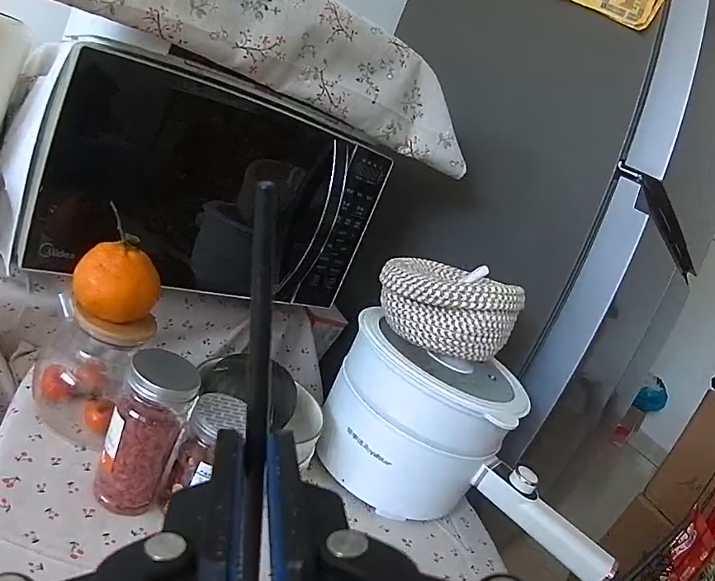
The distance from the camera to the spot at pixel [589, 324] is 0.671 meters.
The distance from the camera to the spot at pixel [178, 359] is 0.385 meters.
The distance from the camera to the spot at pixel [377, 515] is 0.555 meters.
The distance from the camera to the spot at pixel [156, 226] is 0.529 meters.
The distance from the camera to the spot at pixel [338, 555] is 0.075 meters.
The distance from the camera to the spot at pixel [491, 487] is 0.544 meters.
